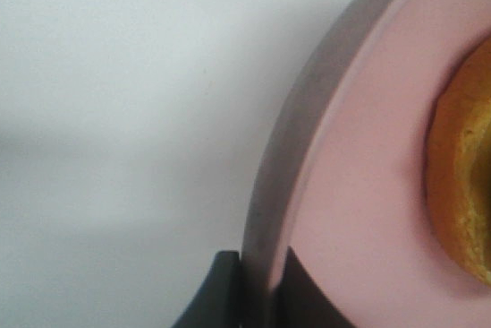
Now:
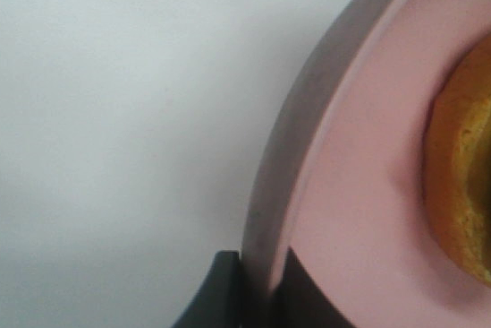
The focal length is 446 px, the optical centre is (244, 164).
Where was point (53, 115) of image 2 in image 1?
[98, 128]
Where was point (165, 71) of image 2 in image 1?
[193, 57]
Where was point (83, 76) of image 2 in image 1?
[117, 84]
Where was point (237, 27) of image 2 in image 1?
out of view
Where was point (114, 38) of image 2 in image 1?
[137, 39]
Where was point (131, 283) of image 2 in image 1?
[202, 259]
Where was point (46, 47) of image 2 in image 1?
[76, 65]
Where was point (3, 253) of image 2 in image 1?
[85, 260]
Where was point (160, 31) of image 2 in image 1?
[180, 19]
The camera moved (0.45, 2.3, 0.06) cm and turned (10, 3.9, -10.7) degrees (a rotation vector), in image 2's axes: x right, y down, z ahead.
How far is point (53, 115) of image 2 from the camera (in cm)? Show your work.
Match in image 1: (98, 128)
Lens distortion: small
Without the rotation = (98, 128) rotated by (-10, -3.9, 10.7) degrees = (67, 176)
Parallax in y = 176 - 115 = 61 px
Pixels from centre = 176 - 164 = 12 px
Depth = (focal length × move down - pixels from centre × move ahead) / parallax = (446 × 2.3 - 12 × 0.06) / 61 = (1025.8 - 0.72) / 61 = 1025.08 / 61 = 16.8 cm
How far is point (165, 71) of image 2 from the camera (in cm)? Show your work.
Match in image 1: (193, 57)
Lens distortion: small
Without the rotation = (193, 57) rotated by (-10, -3.9, 10.7) degrees = (177, 126)
Parallax in y = 126 - 71 = 55 px
Pixels from centre = 126 - 164 = -38 px
Depth = (focal length × move down - pixels from centre × move ahead) / parallax = (446 × 2.3 - (-38) × 0.06) / 55 = (1025.8 - (-2.28)) / 55 = 1028.08 / 55 = 18.7 cm
